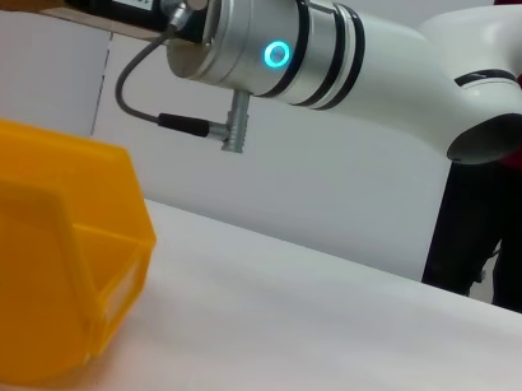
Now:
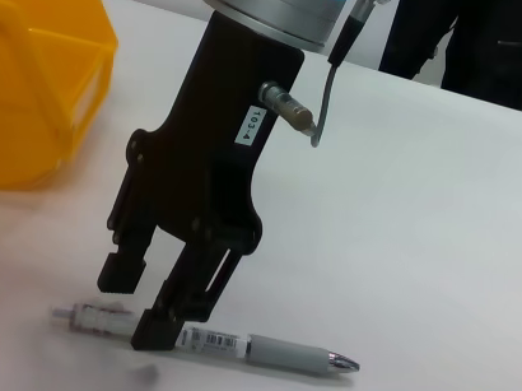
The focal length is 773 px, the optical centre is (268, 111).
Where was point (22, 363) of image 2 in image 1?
out of view
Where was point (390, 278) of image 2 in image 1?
out of view
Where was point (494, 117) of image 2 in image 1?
out of view
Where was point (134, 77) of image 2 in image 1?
[170, 278]
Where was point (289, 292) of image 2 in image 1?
out of view
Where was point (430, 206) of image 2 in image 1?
out of view
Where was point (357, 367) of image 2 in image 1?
out of view
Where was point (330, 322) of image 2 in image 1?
out of view
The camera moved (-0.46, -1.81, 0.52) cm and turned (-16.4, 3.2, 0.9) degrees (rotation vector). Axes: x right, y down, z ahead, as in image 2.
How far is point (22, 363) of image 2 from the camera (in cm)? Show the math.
In image 1: out of view, so can't triangulate
Estimated depth ≈ 34.2 cm
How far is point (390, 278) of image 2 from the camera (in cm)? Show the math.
In image 1: out of view, so can't triangulate
Estimated depth ≈ 46.8 cm
